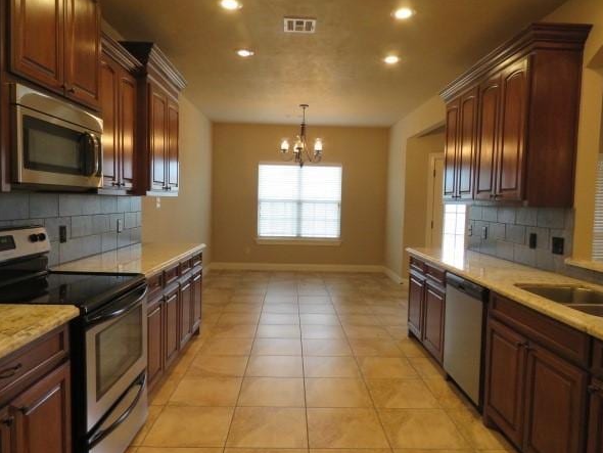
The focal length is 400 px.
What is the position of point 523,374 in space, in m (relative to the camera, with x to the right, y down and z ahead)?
(1.15, 0.77, 2.07)

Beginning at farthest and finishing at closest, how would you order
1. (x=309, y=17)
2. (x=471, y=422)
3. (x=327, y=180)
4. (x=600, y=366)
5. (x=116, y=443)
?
(x=327, y=180)
(x=309, y=17)
(x=471, y=422)
(x=116, y=443)
(x=600, y=366)

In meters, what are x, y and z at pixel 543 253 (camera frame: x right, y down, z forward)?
(1.76, 0.19, 2.91)

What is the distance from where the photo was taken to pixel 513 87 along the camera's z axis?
2.80m

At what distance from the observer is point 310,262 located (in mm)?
7794

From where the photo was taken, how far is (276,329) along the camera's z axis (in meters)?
4.29

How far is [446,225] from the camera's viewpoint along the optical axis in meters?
6.38

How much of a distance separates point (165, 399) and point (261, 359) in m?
0.92

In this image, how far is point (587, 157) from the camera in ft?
8.49

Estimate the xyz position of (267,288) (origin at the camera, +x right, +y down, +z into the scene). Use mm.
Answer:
(-520, 951, 6189)

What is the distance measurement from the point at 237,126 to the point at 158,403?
226 inches

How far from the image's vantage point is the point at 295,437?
2.38 m

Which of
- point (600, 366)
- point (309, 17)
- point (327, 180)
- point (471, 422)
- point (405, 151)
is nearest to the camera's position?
point (600, 366)

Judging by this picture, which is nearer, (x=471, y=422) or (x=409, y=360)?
(x=471, y=422)

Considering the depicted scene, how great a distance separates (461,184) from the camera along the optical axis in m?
3.66

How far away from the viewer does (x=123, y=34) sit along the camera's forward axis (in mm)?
3479

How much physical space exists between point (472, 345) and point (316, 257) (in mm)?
5203

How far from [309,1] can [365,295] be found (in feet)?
13.6

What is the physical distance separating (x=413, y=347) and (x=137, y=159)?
2.99 meters

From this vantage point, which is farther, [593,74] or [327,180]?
[327,180]

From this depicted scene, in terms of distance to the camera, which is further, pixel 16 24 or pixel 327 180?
pixel 327 180

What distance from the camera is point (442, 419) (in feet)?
8.49

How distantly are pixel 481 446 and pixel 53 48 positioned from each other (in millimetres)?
3065
